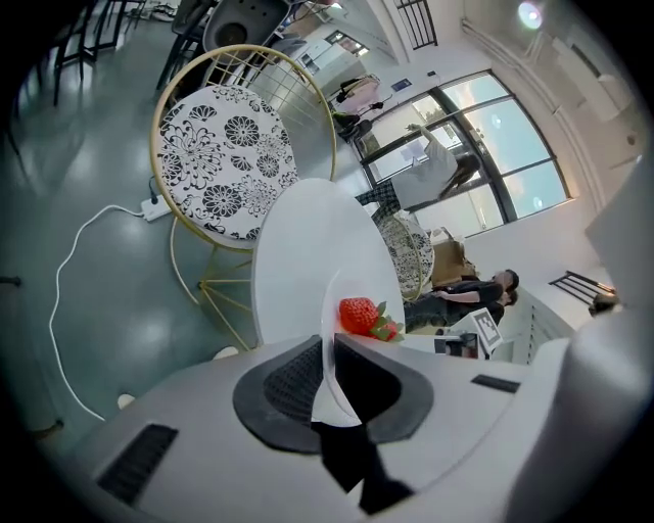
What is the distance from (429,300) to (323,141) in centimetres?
288.8

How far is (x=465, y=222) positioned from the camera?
2491 mm

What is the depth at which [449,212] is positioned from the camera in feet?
8.669

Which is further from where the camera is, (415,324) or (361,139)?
(361,139)

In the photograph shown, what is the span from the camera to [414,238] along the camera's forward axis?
672mm

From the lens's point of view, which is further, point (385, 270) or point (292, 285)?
point (385, 270)

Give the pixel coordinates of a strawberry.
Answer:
(361, 315)

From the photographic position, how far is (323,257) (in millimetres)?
221

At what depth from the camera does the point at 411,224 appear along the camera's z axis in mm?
696

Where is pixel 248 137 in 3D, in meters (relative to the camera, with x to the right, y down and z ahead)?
(-0.212, -0.323, 0.314)

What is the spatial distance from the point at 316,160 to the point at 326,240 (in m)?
2.147

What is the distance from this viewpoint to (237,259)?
725mm

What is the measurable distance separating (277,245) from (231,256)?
697 mm

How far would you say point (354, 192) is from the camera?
2.624m

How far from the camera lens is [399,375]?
0.056m

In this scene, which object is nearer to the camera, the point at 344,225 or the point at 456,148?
the point at 344,225

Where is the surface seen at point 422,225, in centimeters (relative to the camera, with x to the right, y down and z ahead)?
(198.0, -75.0, 296.8)

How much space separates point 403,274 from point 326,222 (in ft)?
2.065
